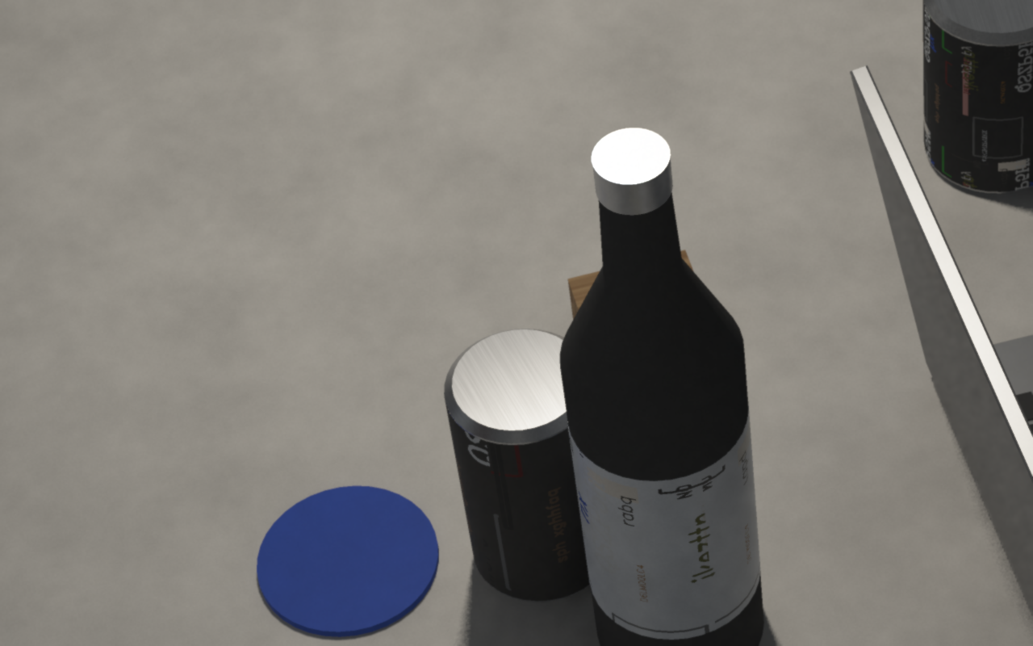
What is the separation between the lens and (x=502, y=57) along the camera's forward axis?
1.69m

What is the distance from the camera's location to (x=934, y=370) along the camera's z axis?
146.8cm

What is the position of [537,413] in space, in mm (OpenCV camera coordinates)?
(9, 39, 1359)

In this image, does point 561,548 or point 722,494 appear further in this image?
point 561,548

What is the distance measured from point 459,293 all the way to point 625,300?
34.1cm

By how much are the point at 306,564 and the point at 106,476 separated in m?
0.12

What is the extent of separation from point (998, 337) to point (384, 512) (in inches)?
12.16

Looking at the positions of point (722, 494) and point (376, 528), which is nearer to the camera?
point (722, 494)

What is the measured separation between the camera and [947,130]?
156.4 cm

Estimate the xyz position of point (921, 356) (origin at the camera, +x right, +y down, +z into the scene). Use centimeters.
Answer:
(19.5, 1.6, 151.9)

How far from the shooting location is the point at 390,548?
1.47 meters

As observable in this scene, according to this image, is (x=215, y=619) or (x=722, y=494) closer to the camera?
(x=722, y=494)

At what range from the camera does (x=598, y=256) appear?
1.58m

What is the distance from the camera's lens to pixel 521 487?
54.20 inches

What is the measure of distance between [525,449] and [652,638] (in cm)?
10.2

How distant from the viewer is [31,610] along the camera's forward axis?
147.1 centimetres

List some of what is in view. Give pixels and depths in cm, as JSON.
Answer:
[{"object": "can", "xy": [517, 465], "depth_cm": 136.5}]

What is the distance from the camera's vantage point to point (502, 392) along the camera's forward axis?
1369mm
